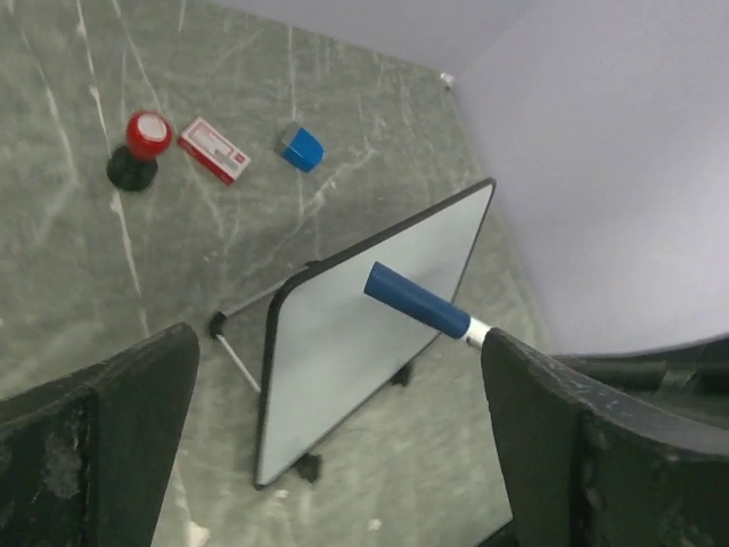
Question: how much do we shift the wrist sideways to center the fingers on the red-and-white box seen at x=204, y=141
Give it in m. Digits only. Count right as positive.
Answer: -0.156

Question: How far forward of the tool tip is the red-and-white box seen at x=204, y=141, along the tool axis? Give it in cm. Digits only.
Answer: 34.3

